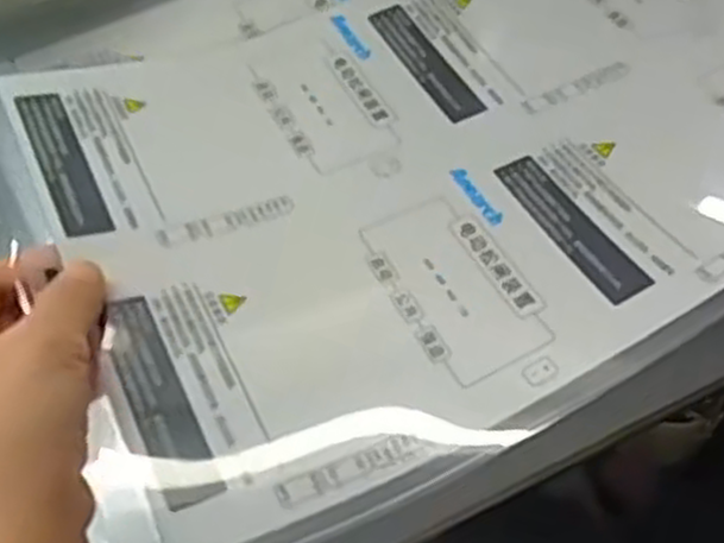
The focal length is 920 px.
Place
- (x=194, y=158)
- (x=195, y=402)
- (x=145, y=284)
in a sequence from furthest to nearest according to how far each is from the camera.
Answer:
(x=194, y=158)
(x=145, y=284)
(x=195, y=402)

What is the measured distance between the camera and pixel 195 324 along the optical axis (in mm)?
370

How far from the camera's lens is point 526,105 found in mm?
444

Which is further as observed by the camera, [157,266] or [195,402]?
[157,266]

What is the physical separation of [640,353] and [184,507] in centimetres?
17.0

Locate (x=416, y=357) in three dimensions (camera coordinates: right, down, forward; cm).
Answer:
(2.2, 3.3, 35.3)

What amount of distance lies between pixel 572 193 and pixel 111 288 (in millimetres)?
197

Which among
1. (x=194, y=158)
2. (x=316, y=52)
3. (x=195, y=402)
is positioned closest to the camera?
(x=195, y=402)

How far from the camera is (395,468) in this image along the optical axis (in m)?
0.326

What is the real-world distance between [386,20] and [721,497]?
38.9 centimetres

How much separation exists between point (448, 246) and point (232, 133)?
0.127 m

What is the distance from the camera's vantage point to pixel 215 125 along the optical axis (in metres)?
0.455

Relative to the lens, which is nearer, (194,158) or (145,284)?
(145,284)

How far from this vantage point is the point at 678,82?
1.411 ft

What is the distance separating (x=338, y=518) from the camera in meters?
0.316

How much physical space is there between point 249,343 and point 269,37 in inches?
8.04

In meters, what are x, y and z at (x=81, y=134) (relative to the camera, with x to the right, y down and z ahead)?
(-0.126, -0.062, 0.442)

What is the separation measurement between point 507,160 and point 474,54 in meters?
0.081

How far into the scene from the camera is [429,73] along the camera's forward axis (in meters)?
0.469

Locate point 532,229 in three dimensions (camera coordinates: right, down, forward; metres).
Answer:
(0.074, -0.018, 0.390)

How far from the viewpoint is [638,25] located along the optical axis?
18.61 inches

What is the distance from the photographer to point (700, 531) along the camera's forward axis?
23.73 inches
